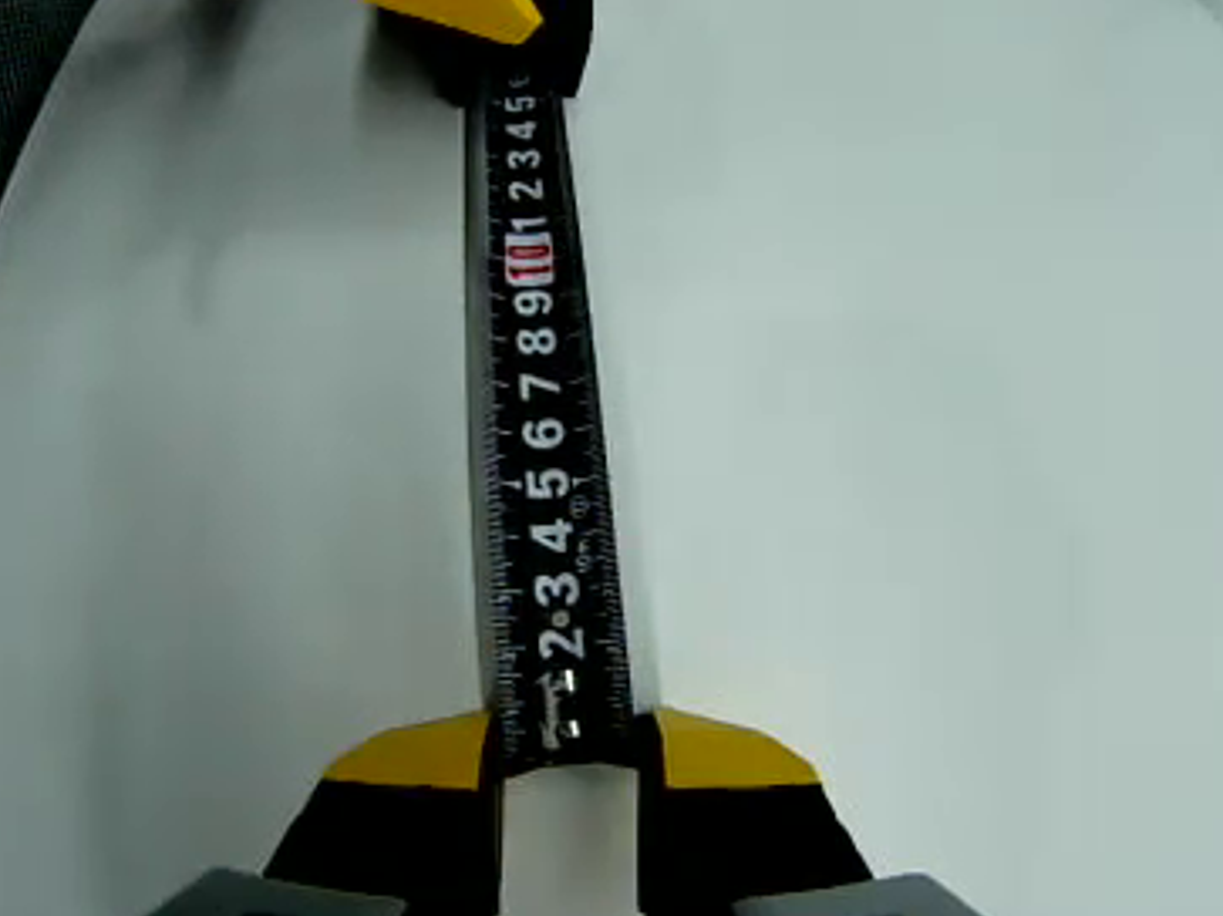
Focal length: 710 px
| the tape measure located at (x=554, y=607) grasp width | 0.8 in |
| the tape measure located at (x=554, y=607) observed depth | 4.4 in |
